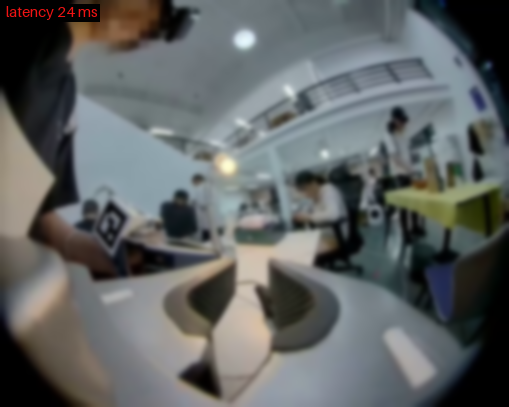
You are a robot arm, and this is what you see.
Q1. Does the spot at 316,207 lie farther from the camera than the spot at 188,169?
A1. No

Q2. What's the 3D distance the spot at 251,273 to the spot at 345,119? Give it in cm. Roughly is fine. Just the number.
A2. 337

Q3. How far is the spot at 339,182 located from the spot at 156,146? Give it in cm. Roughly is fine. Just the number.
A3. 278

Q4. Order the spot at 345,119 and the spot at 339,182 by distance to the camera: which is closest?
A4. spot at 339,182

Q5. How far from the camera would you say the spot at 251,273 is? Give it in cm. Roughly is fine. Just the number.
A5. 32

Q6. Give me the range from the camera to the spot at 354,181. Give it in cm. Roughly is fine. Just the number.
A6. 81

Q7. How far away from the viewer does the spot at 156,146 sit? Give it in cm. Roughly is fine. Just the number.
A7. 173

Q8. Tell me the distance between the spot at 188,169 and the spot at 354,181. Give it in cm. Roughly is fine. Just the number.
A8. 260

